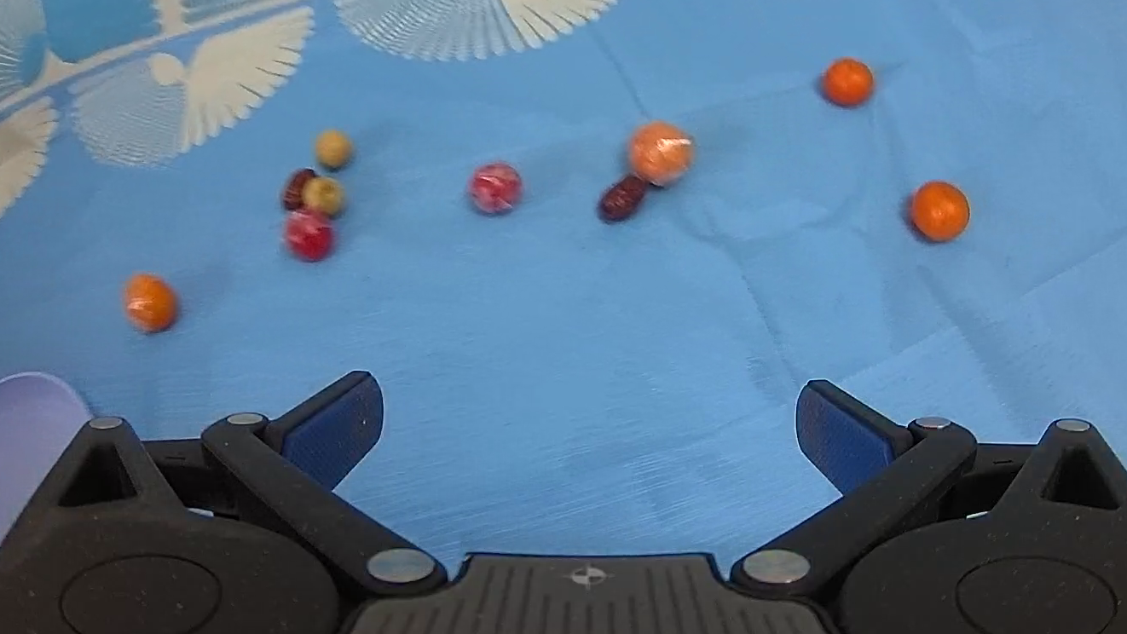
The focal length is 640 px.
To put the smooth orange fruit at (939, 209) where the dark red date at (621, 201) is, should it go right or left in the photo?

Left.

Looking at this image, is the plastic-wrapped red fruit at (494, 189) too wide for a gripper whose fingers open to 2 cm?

Yes.

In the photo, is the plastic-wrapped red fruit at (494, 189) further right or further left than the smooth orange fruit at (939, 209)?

Left.

